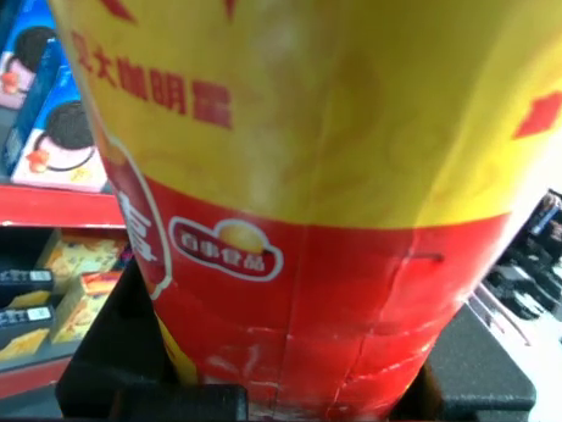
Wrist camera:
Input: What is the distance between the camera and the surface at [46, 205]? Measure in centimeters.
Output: approx. 40.4 centimeters
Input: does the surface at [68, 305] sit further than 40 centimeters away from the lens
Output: yep
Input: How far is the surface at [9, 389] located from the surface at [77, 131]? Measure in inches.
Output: approx. 22.7 inches
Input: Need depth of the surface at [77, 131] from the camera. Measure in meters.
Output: approx. 0.371 meters
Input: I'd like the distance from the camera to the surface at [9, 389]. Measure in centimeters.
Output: approx. 67.0 centimeters
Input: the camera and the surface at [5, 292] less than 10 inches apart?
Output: nope
